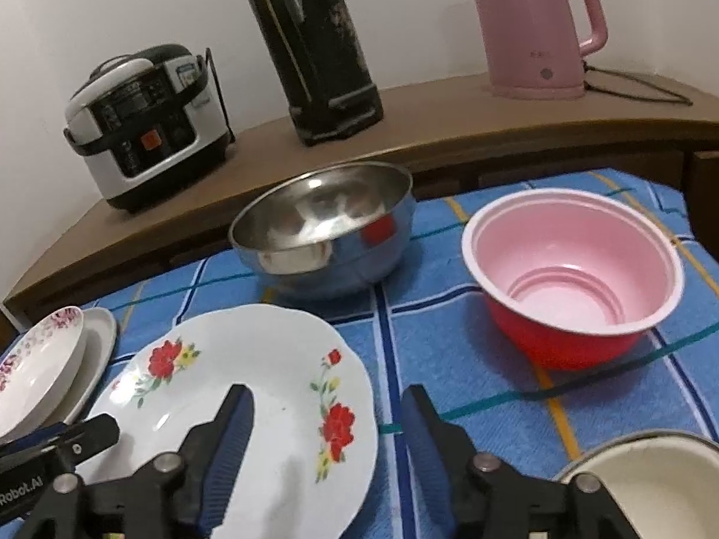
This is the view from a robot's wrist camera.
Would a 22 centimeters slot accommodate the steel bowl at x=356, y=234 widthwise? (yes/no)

yes

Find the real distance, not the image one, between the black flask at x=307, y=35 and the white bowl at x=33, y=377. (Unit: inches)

18.4 inches

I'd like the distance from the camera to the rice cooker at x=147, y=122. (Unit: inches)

14.0 inches

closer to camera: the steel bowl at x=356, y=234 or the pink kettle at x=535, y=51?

the steel bowl

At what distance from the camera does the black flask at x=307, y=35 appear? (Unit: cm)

29.9 centimeters

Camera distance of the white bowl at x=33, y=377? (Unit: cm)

29.0 centimeters

